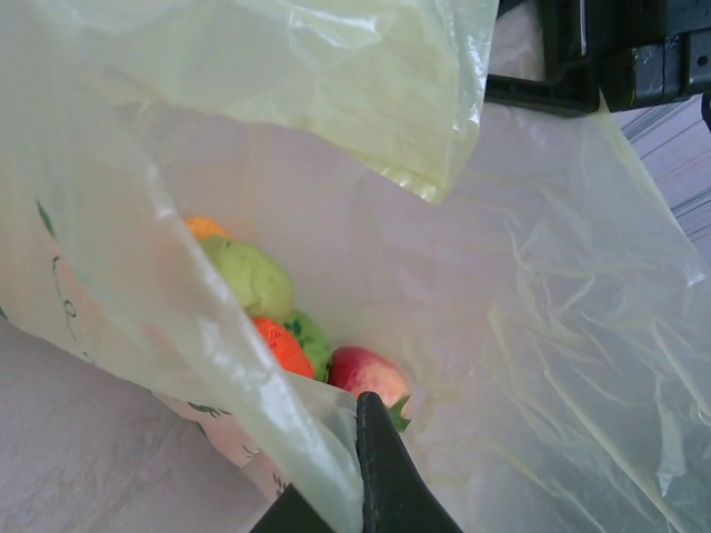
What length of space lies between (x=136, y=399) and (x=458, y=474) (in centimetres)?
26.4

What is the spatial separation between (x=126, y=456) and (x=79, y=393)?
1.86 inches

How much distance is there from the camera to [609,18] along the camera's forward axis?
0.176 metres

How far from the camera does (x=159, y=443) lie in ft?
0.876

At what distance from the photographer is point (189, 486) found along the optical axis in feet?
0.866

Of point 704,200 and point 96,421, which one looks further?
point 704,200

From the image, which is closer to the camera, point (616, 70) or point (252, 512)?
point (616, 70)

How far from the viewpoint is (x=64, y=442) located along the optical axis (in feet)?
0.798

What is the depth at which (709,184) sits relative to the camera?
49.9 centimetres

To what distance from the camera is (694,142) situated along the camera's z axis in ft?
1.599

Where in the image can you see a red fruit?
[367,373]

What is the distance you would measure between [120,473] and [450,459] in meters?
0.254

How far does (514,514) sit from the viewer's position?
377 mm

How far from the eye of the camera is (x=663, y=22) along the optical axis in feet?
0.544

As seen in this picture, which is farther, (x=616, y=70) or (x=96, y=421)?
(x=96, y=421)

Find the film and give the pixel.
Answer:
(533, 333)

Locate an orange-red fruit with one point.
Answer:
(282, 348)

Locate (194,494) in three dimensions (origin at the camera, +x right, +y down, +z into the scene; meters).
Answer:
(-0.096, 0.142, 0.263)

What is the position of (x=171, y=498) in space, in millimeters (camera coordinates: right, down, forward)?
(-107, 140, 257)

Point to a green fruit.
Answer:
(257, 277)

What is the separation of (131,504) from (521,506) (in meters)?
0.319
